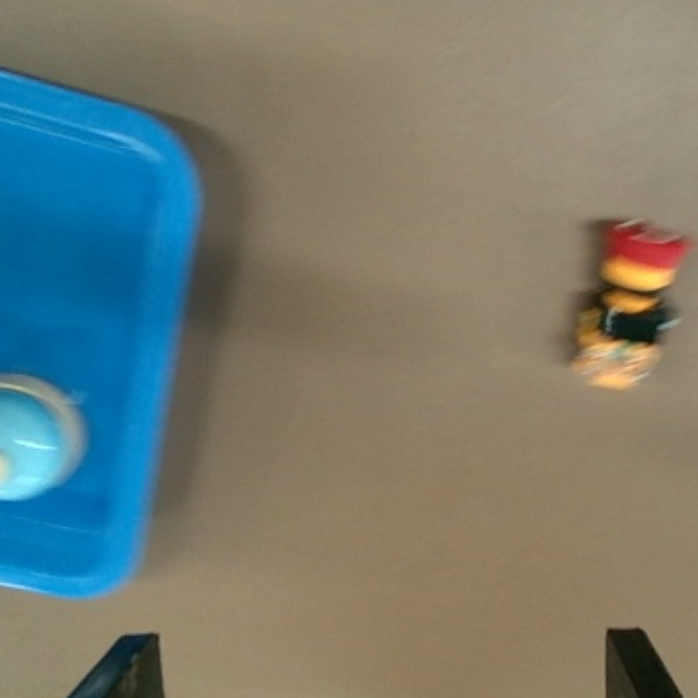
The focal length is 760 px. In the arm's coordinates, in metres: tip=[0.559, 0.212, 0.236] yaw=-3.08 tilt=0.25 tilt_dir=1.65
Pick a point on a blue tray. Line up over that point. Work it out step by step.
Blue tray: pixel (2, 219)
Where the gripper would land: (404, 318)
Gap right in the image ≈ -0.193 m
Gap up in the image ≈ 0.054 m
Image right, in the arm's axes = (cos(yaw), sin(yaw)) = (cos(-3.08), sin(-3.08)) = (-0.998, -0.062)
Image up, in the arm's axes = (-sin(yaw), cos(yaw)) = (0.062, -0.998)
Move = gap right × image right + gap up × image up = -0.193 × (-0.998, -0.062) + 0.054 × (0.062, -0.998) = (0.196, -0.042) m
New position = tip + move = (0.559, 0.212) + (0.196, -0.042) = (0.755, 0.170) m
Length of the move = √(0.196² + (-0.042)²) = 0.200 m
Lined up before moving (within 0.02 m)? 0.200 ≥ 0.02, so no
